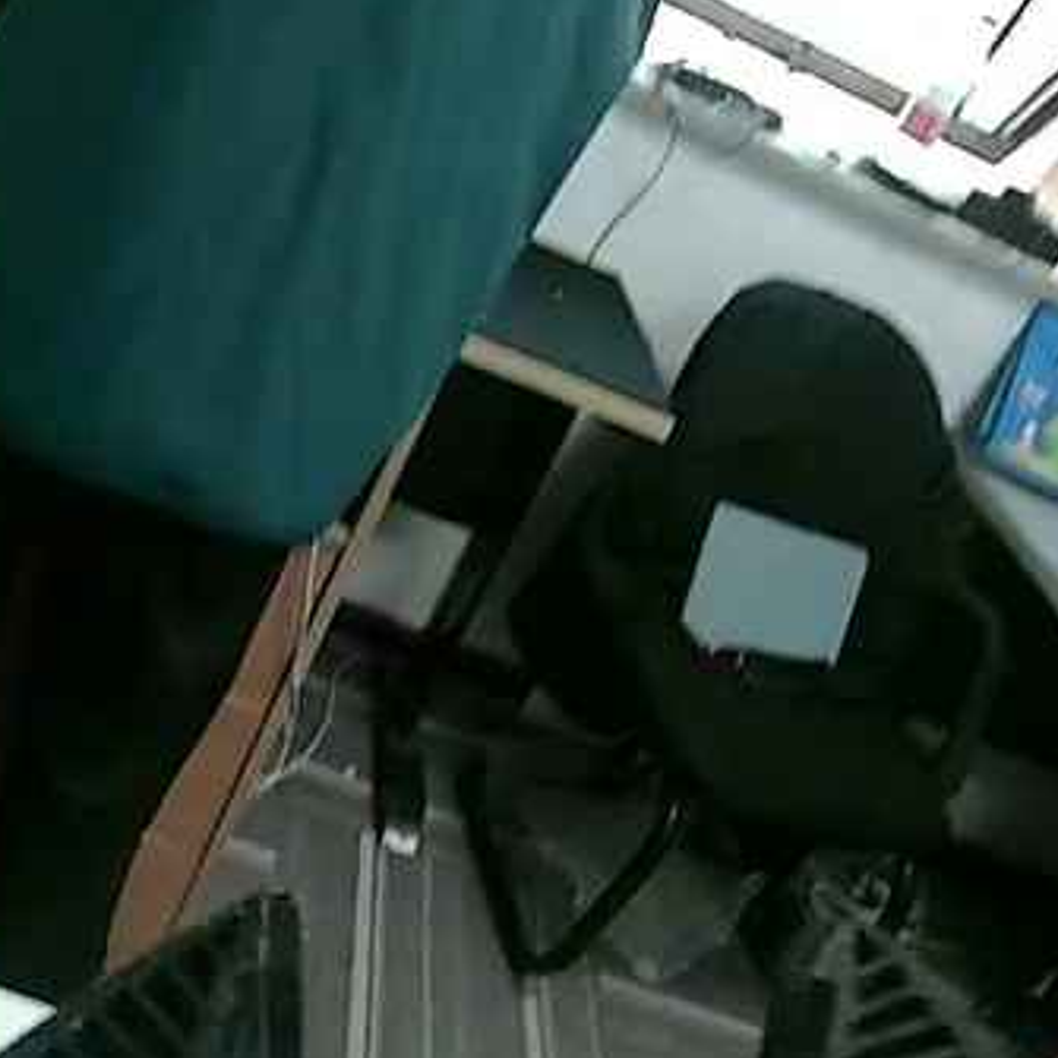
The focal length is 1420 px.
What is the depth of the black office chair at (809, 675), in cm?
229.2
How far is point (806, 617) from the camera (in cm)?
242.1
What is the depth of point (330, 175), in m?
0.96
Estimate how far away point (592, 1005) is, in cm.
216.7
